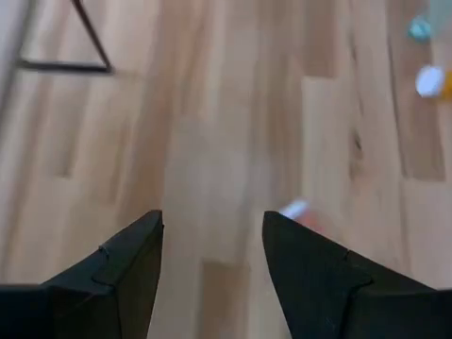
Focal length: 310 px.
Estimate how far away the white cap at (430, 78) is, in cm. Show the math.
Physical size ≈ 2.9 cm
Edge pixels: (427, 98), (433, 66)
Size in pixels = sqrt((433 - 427)^2 + (98 - 66)^2) = 33 px
Distance = focal length * physical size / size in pixels = 310 * 2.9 / 33 = 27.2 cm
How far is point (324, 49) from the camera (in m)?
0.32
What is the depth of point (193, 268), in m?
0.27
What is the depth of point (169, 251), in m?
0.28
